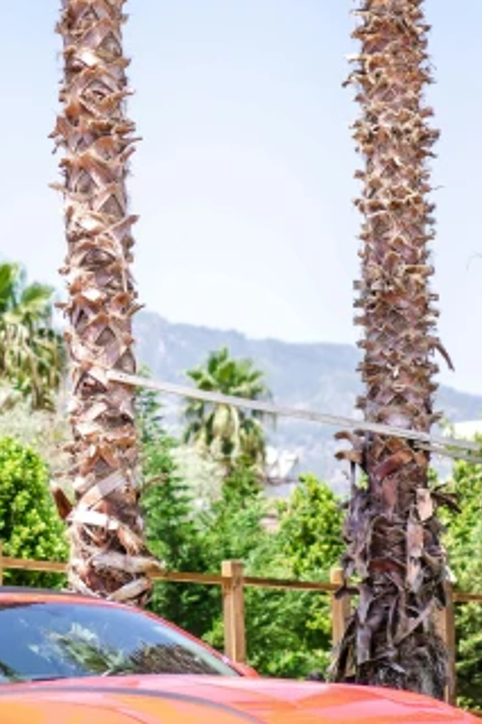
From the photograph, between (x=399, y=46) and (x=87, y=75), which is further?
(x=399, y=46)

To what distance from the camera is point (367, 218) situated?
17081 millimetres

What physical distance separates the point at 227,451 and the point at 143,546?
5967 centimetres

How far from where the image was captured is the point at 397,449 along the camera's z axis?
16493 millimetres

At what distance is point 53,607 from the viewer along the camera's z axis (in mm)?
8971

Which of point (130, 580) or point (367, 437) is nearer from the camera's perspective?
point (130, 580)

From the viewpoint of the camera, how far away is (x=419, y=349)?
1680cm

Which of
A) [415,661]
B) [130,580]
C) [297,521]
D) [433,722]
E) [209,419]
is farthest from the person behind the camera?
[209,419]

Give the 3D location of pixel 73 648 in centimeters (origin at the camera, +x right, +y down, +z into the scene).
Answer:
(-66, 112, 862)

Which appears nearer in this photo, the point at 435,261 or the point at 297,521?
the point at 435,261

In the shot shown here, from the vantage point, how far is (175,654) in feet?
29.1

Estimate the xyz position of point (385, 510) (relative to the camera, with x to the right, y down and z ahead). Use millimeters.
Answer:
(1074, 1100, 16401)

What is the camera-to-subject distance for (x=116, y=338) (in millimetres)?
13512

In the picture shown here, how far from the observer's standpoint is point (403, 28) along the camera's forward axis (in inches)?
680

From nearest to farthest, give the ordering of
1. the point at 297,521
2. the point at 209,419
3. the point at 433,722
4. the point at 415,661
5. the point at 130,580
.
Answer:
1. the point at 433,722
2. the point at 130,580
3. the point at 415,661
4. the point at 297,521
5. the point at 209,419

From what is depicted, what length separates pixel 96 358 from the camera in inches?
533

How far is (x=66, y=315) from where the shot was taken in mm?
13845

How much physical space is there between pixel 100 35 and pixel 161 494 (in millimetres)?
37350

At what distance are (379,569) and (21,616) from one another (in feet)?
25.7

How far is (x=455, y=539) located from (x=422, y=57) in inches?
1264

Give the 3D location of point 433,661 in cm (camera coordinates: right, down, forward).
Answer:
(140, 219, 1623)

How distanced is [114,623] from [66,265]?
16.5 feet

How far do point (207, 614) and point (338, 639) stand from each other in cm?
3113
